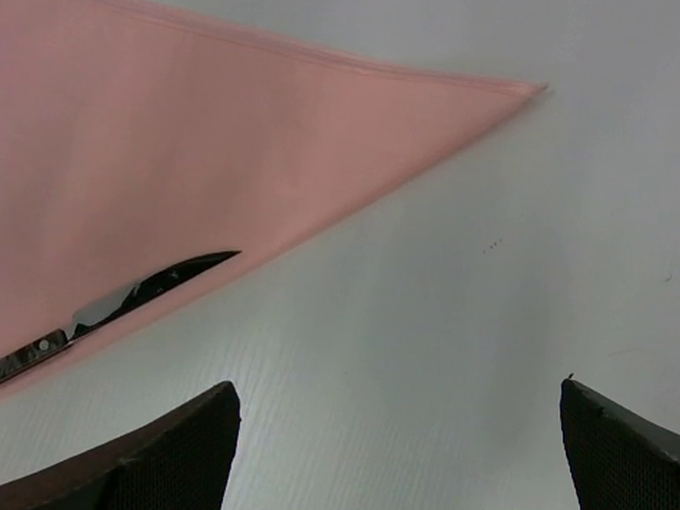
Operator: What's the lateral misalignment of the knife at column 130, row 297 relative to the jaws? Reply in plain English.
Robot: The sideways correction needed to align the end effector with the knife at column 130, row 297 is 16.7cm left.
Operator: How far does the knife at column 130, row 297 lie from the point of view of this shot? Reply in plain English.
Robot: The distance between the lens and the knife at column 130, row 297 is 34.7cm.
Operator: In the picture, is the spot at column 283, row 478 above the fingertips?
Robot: No.
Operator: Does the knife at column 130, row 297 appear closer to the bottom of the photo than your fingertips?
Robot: No.
